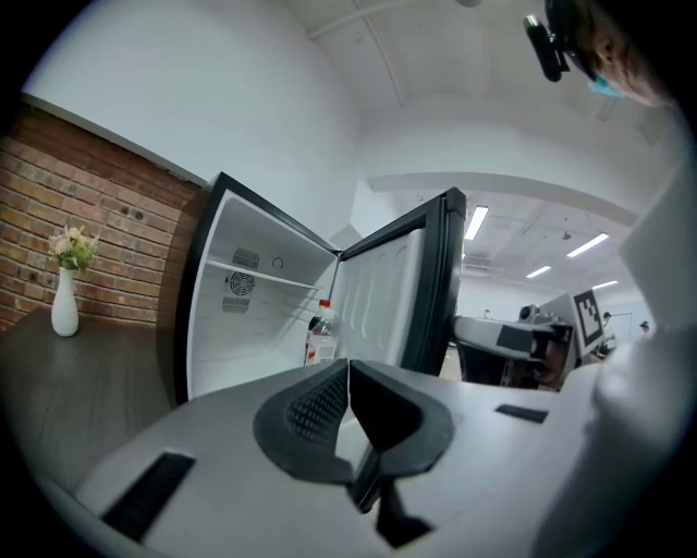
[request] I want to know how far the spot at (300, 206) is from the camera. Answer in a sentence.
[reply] It's 104.5 centimeters away.
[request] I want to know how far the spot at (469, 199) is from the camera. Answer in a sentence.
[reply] It's 243.9 centimeters away.
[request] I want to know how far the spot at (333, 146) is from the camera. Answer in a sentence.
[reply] It's 122.5 centimeters away.
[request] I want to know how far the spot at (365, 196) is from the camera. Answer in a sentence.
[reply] It's 139.5 centimeters away.
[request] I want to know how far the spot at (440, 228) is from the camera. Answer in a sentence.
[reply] It's 15.8 centimeters away.
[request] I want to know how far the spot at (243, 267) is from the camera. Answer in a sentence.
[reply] It's 46.4 centimeters away.
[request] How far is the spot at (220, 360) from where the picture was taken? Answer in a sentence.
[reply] Its depth is about 42.0 centimeters.
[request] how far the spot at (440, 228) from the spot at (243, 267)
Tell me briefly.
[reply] Somewhere around 52.8 centimeters.
